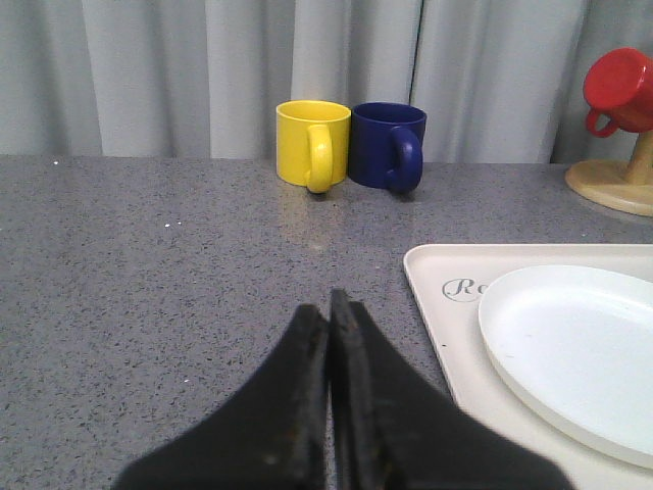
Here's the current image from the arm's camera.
[request] Which is the more faraway one, the spot at pixel (468, 307) or the spot at pixel (69, 90)?
[reply] spot at pixel (69, 90)
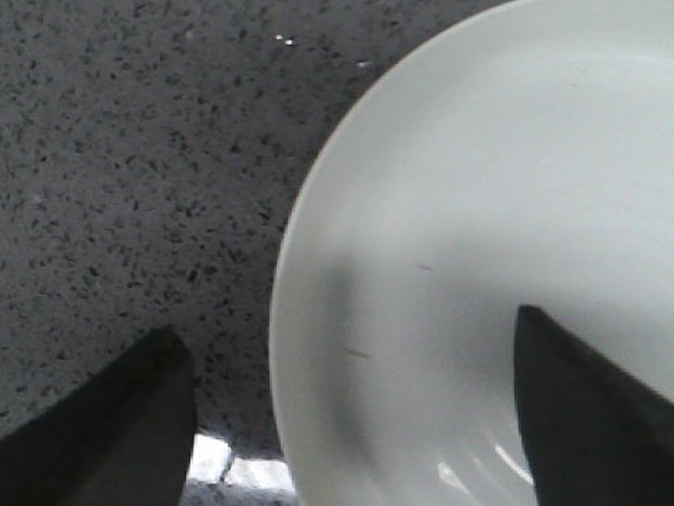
[request] Which is the more faraway one, the spot at pixel (595, 501) or the spot at pixel (606, 27)?
[reply] spot at pixel (606, 27)
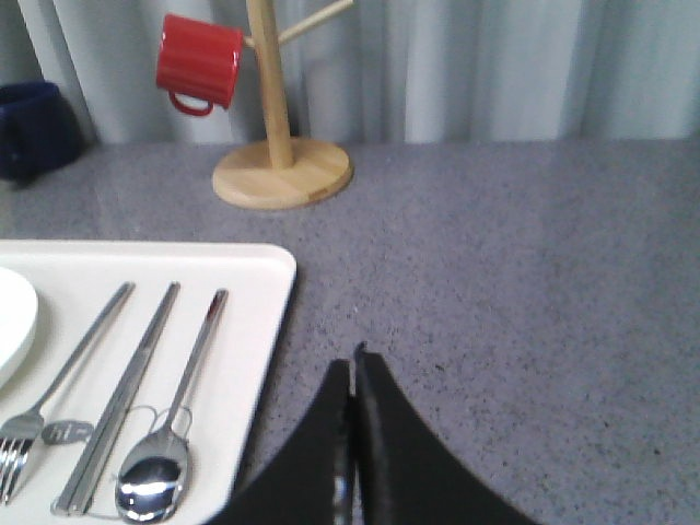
[request] Which is the more faraway one, the spot at pixel (323, 88) or the spot at pixel (676, 203)?
[reply] spot at pixel (323, 88)
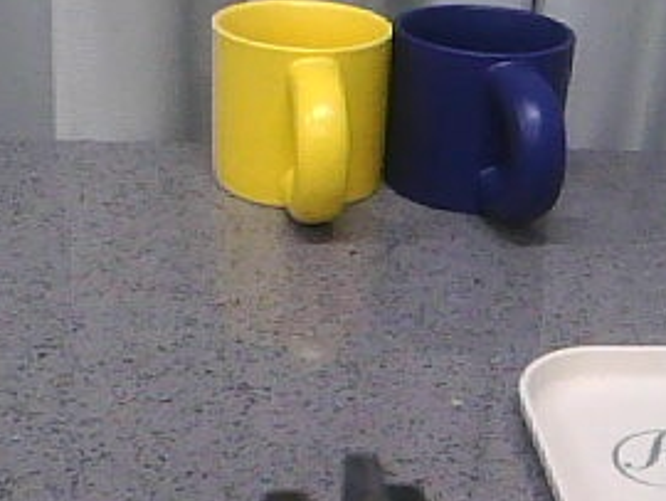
[request] Which is the more faraway one, the spot at pixel (566, 243) or the spot at pixel (33, 45)?
[reply] spot at pixel (33, 45)
